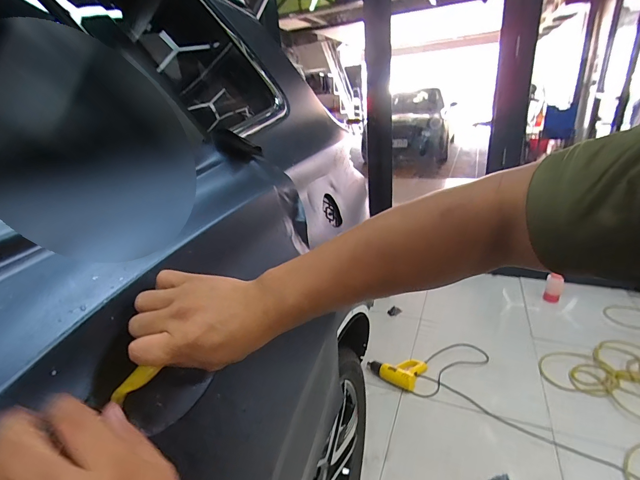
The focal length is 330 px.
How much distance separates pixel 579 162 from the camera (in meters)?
0.246

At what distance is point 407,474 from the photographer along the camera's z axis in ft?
4.178

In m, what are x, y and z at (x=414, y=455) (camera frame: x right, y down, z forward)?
(0.379, 0.861, 1.340)

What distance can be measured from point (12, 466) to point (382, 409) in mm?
1574

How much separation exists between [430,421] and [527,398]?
48.0 centimetres

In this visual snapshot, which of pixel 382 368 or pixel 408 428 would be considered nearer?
pixel 408 428

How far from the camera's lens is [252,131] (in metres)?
0.681

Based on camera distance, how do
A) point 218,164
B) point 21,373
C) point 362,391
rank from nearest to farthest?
point 21,373 < point 218,164 < point 362,391

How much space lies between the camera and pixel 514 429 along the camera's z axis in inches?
55.53

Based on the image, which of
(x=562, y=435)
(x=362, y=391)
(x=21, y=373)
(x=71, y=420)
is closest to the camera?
(x=71, y=420)

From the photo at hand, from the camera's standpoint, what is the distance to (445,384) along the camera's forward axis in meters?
1.646

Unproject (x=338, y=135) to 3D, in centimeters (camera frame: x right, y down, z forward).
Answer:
(6.8, -38.9, 124.4)

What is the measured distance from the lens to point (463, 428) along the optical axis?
56.93 inches

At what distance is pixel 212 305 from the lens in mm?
296

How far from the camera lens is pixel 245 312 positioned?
0.301 metres

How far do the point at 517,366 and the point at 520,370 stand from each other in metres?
0.033

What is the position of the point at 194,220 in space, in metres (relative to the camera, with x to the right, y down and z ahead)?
(-0.172, -0.027, 0.457)

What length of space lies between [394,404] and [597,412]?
871 millimetres

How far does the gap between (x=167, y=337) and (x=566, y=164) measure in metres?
0.341

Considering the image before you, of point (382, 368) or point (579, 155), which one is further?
point (382, 368)

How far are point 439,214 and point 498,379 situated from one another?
1728 mm

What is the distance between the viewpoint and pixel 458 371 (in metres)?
1.710

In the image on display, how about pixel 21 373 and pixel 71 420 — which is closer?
pixel 71 420
